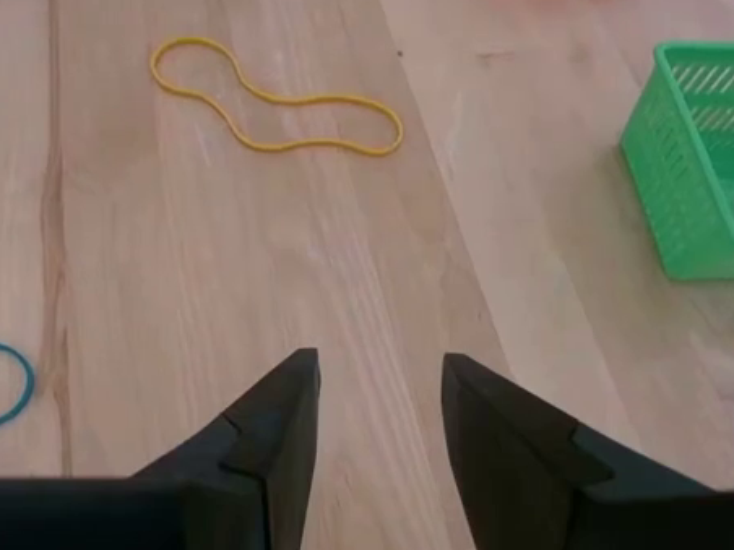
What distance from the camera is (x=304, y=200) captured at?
261 millimetres

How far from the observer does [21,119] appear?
0.256 m

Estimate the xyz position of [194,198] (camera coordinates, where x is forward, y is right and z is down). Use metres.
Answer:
(0.252, -0.085, -0.037)

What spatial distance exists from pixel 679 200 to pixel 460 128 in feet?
0.370

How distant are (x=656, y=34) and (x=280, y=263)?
29.2 cm

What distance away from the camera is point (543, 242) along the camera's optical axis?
271mm

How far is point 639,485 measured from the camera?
0.059 metres

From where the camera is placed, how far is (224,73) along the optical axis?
11.30 inches

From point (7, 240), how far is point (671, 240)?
0.314 m

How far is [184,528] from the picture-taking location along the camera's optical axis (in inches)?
1.34

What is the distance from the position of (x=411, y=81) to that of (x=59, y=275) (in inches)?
8.32

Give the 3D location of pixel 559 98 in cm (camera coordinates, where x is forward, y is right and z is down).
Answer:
(31.5, 11.2, -10.4)

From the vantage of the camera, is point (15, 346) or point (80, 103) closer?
point (15, 346)

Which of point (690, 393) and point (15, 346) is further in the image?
point (690, 393)

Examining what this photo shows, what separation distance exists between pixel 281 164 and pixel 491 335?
0.437 feet

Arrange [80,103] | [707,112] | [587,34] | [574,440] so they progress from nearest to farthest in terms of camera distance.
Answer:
[574,440], [80,103], [707,112], [587,34]

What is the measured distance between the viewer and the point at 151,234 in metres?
0.242

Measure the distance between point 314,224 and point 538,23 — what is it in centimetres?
20.7

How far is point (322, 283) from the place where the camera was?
0.244 meters

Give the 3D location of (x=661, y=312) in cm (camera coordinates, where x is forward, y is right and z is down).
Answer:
(26.5, 14.4, 1.8)

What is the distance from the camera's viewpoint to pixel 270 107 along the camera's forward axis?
0.281 meters

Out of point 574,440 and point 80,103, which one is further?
point 80,103

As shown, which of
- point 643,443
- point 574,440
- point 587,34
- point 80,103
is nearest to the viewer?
point 574,440
